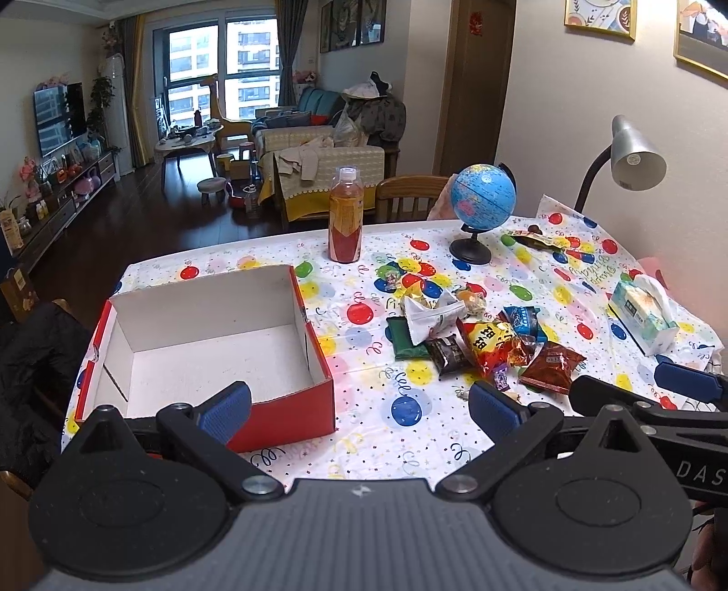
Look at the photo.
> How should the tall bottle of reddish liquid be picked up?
Grip it firmly around its body and keep it upright so it doesn't tip or spill.
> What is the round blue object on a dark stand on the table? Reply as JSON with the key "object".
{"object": "globe"}
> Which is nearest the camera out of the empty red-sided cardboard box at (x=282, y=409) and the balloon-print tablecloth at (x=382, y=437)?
The empty red-sided cardboard box.
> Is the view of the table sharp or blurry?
Mostly sharp
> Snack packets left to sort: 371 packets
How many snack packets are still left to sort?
There are 371 packets left to sort.
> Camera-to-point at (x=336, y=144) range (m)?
2.151 m.
